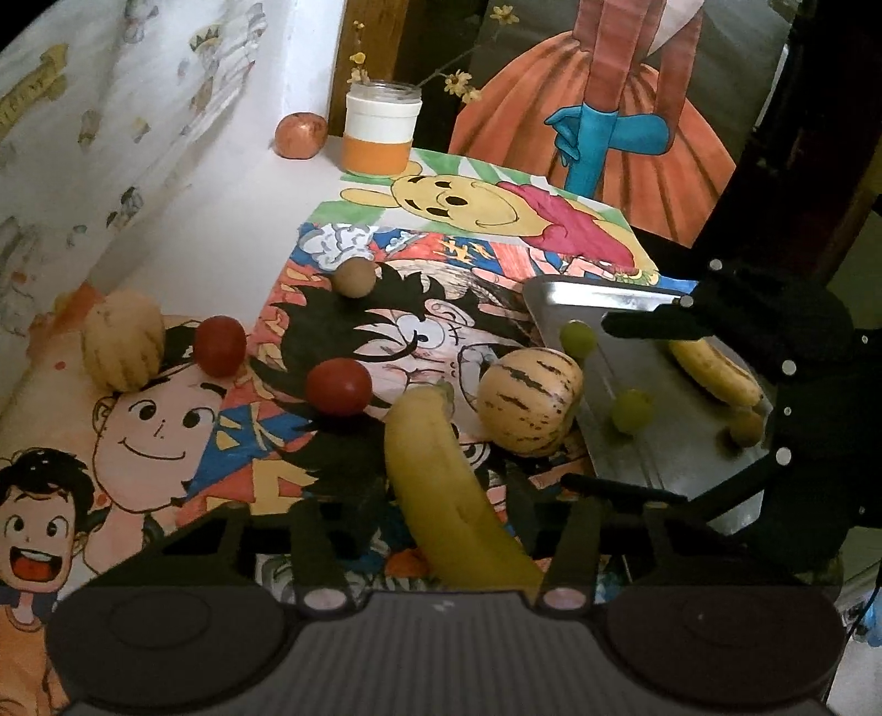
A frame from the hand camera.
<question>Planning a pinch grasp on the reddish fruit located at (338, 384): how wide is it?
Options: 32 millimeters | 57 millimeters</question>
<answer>32 millimeters</answer>
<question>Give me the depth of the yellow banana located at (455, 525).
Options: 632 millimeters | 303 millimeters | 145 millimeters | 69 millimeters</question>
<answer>145 millimeters</answer>
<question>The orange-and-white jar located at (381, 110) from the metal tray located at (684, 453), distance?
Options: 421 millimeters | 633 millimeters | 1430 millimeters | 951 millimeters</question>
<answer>421 millimeters</answer>
